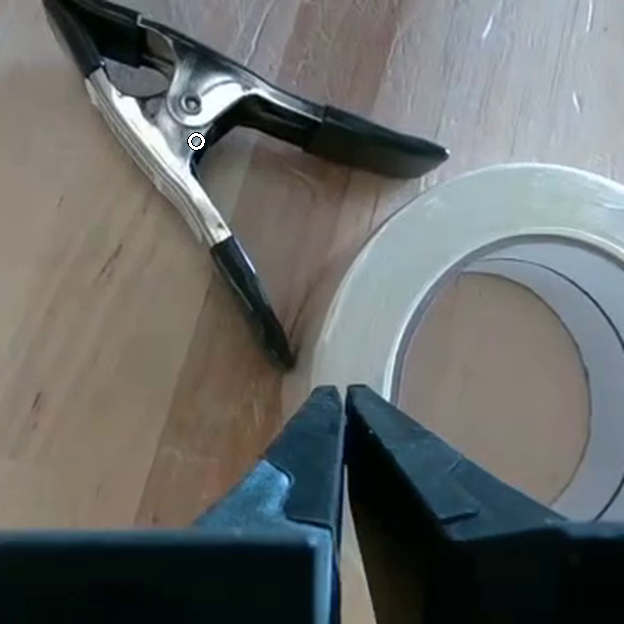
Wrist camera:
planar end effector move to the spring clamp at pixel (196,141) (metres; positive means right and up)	[-0.033, 0.047]
